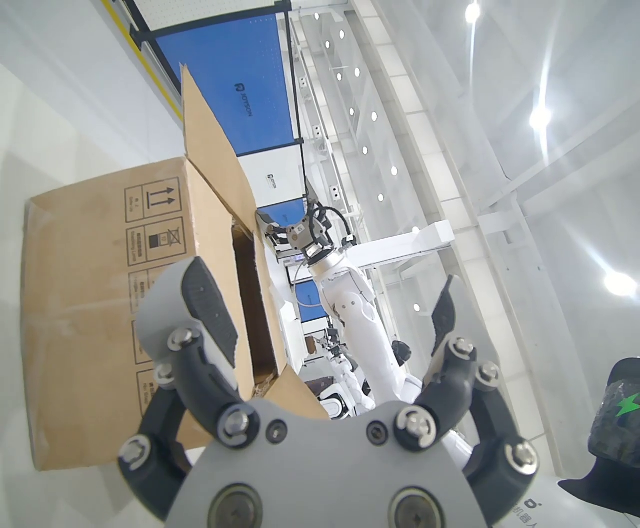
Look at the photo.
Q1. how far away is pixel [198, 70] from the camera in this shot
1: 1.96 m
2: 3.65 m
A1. 1

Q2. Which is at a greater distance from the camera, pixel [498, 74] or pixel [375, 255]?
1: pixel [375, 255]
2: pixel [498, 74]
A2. 1

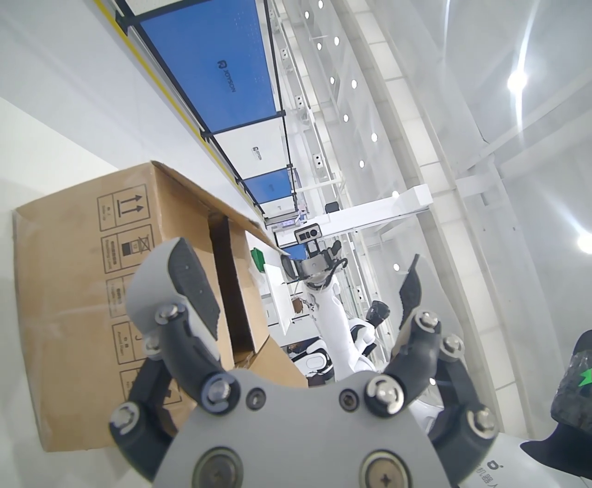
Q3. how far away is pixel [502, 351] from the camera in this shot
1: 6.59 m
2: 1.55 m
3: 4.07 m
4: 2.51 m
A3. 3

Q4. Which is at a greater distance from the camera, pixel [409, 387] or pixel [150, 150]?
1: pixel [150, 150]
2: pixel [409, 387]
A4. 1

